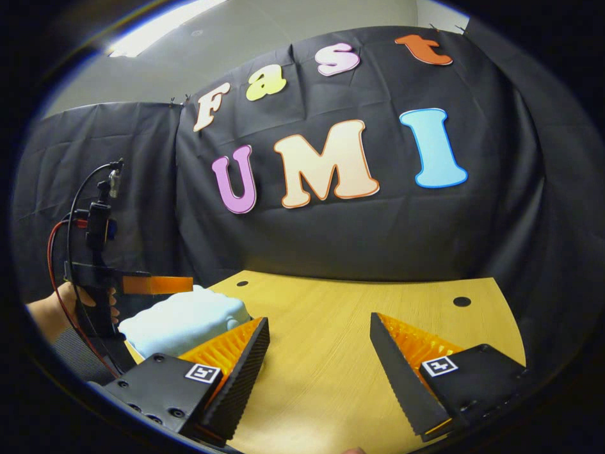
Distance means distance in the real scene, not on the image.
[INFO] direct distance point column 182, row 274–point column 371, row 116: 128 centimetres
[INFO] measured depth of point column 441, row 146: 51 centimetres
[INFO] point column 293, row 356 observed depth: 38 centimetres
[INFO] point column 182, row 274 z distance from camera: 104 centimetres
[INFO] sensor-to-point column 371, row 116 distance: 59 centimetres
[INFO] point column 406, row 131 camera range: 55 centimetres
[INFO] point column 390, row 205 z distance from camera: 62 centimetres
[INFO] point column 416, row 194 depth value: 58 centimetres
